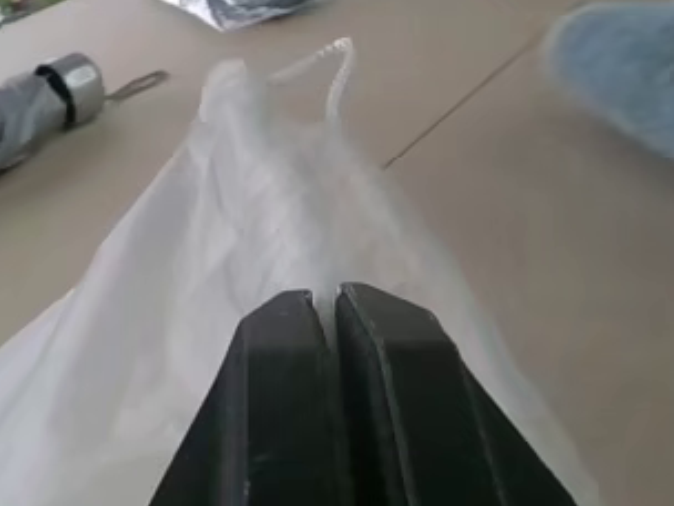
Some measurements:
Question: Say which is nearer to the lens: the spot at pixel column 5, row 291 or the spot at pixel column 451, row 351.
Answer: The spot at pixel column 451, row 351.

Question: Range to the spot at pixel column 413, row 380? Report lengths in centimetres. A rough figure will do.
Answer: About 7 cm.

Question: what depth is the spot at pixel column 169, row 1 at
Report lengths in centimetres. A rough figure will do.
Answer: About 61 cm.

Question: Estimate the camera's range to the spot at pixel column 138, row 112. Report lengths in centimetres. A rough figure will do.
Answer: About 46 cm.

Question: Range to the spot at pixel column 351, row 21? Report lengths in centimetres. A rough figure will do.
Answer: About 54 cm.

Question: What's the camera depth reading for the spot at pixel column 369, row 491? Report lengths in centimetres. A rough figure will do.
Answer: About 7 cm.

